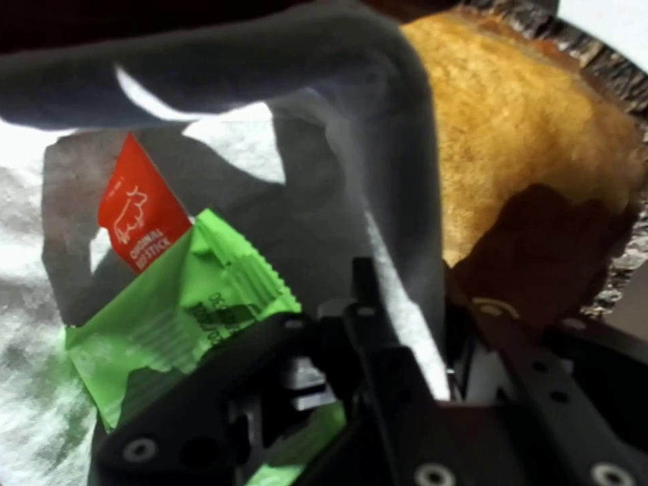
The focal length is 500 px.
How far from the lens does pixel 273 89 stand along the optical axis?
108mm

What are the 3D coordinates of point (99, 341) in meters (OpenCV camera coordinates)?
(-0.072, 0.032, 0.156)

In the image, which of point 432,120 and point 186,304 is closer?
point 432,120

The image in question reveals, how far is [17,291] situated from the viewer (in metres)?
0.157

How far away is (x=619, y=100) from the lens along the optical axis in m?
0.153

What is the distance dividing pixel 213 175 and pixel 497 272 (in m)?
0.126

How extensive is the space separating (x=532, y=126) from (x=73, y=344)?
17.6 centimetres

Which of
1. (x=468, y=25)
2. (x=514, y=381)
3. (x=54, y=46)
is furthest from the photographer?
(x=54, y=46)

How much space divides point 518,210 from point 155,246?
0.142 metres

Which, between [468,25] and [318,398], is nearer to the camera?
[318,398]

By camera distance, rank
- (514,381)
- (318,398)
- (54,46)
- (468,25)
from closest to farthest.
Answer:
1. (514,381)
2. (318,398)
3. (468,25)
4. (54,46)

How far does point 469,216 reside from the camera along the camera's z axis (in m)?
0.215

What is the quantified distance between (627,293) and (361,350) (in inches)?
7.94

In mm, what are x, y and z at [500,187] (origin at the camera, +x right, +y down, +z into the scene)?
(72, -23, 205)

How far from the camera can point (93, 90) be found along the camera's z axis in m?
0.106

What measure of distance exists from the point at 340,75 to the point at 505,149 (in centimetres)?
11.3

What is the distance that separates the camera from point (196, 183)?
0.190m

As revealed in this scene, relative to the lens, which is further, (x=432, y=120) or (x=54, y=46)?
(x=54, y=46)

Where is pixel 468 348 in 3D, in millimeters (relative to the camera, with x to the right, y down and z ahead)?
(37, 27, 129)

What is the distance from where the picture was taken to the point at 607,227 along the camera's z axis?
0.588 ft

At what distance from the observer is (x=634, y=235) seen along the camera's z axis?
0.173 m

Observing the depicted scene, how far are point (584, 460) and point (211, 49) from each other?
0.100 metres

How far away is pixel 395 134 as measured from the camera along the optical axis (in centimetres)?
11.0
